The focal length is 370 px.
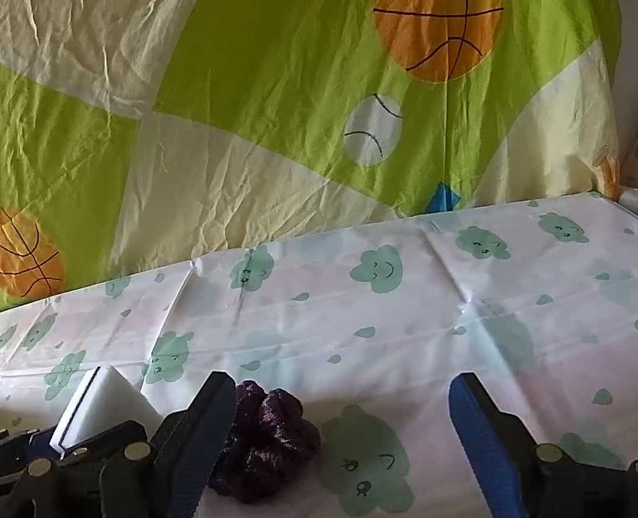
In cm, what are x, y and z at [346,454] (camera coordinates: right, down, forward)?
(1.2, 9.7, 16.3)

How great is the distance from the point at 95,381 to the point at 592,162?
0.48 metres

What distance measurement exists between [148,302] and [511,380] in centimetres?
32.5

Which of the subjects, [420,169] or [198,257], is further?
[198,257]

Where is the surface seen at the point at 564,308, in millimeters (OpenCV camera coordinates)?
(168, 32, 209)

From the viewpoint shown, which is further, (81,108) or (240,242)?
(240,242)

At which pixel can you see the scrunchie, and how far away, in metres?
(272, 443), 0.150 metres

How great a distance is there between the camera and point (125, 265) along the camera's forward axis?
40.2 cm

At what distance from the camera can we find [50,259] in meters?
0.37

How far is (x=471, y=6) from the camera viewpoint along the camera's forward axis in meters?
0.27

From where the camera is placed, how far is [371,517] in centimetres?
13.0

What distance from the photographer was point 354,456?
0.16m

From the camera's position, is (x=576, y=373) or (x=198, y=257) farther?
(x=198, y=257)

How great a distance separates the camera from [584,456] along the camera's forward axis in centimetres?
12.0

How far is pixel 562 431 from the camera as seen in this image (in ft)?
0.45

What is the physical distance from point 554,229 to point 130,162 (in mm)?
424

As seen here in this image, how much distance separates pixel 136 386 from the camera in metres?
0.23

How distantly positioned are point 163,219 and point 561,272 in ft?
1.28
